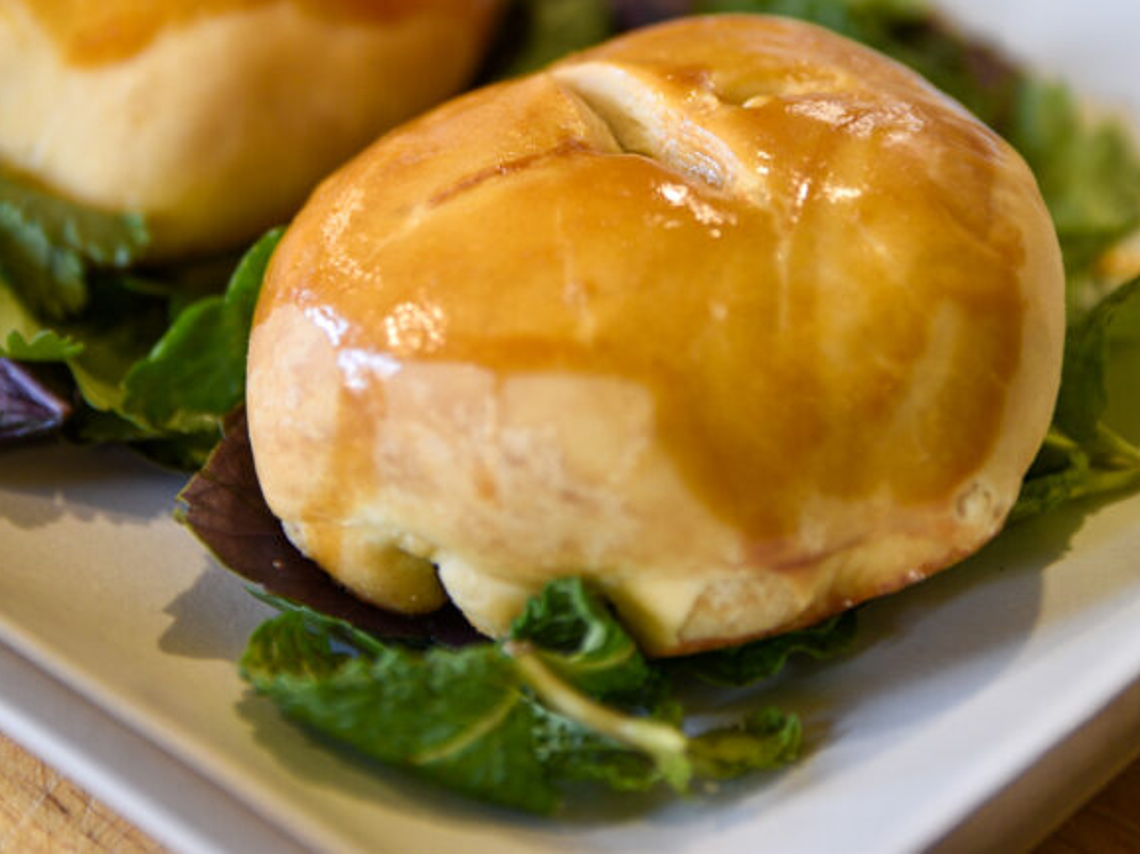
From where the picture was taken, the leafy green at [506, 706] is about 0.25 m away.
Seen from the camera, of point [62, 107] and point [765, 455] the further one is point [62, 107].
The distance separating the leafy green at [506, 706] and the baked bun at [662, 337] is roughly 0.04 m.
